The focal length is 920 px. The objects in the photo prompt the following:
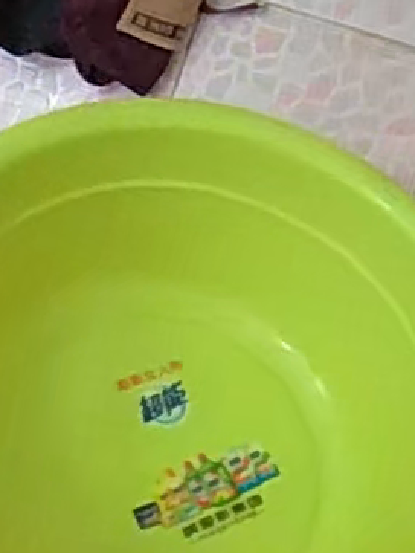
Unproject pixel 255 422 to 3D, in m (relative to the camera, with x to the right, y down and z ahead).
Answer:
(0.043, 0.133, 0.851)

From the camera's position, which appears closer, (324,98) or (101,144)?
(101,144)

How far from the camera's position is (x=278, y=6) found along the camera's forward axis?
103.9 centimetres

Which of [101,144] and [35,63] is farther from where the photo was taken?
[35,63]

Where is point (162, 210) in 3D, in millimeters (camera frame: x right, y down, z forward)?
(-40, -58, 803)

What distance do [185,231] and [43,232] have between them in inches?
5.00

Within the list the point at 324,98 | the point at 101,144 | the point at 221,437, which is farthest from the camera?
the point at 324,98

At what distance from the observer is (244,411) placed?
853mm

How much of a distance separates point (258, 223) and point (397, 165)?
30.3 centimetres

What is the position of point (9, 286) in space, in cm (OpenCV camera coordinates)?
(-16.7, 0.8, 77.1)

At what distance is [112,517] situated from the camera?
78.3 centimetres

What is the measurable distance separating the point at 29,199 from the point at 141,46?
323mm

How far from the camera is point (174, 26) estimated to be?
39.84 inches

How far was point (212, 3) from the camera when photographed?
40.78 inches

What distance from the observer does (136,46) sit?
1003 mm

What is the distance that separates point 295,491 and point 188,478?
9.7 cm

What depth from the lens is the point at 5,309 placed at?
77.5cm

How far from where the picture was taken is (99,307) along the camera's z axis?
0.819 m

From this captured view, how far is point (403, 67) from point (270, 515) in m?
0.521

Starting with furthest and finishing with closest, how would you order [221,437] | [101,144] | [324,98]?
[324,98] > [221,437] > [101,144]

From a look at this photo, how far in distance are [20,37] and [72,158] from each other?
0.332 m

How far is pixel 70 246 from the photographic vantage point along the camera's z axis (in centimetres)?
78.7

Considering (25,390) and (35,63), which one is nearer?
(25,390)
